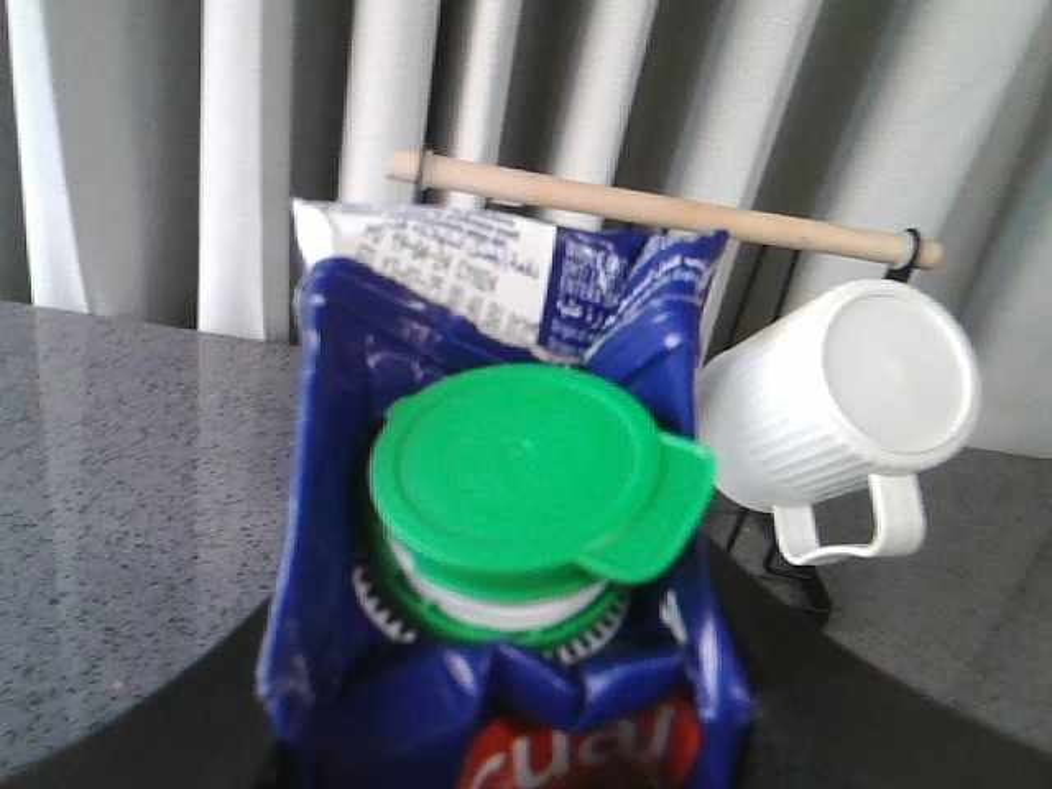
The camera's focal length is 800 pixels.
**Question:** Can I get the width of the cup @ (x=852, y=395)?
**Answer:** 113 millimeters

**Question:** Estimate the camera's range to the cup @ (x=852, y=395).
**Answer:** 294 millimeters

